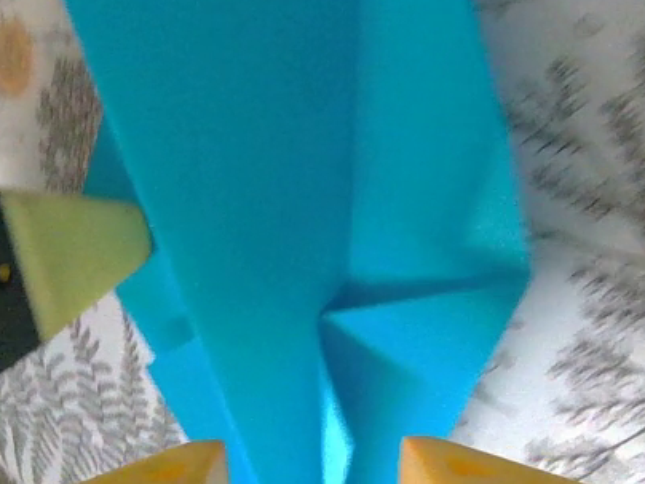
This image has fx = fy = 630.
> Find the depth of the spot at pixel (284,59). [cm]
Around 12.5 cm.
> What's the depth of the spot at pixel (473,146) in this frame? [cm]
Roughly 12.4 cm.
> Could you work out the distance between the spot at pixel (227,120) and the spot at pixel (540,166)? [cm]
About 6.3 cm, straight-line.
> What's the z-distance of the spot at pixel (269,174) from the camera? [cm]
That's 12.8 cm.
> Compute the norm of the vector from the spot at pixel (473,146) to the spot at pixel (299,234). [cm]
Best guess: 4.0 cm.
> Distance of the spot at pixel (385,170) from the lens? [cm]
About 13.5 cm from the camera.
> Checking: how far is the spot at pixel (540,166) from my camera right now? [cm]
I'd say 12.5 cm.
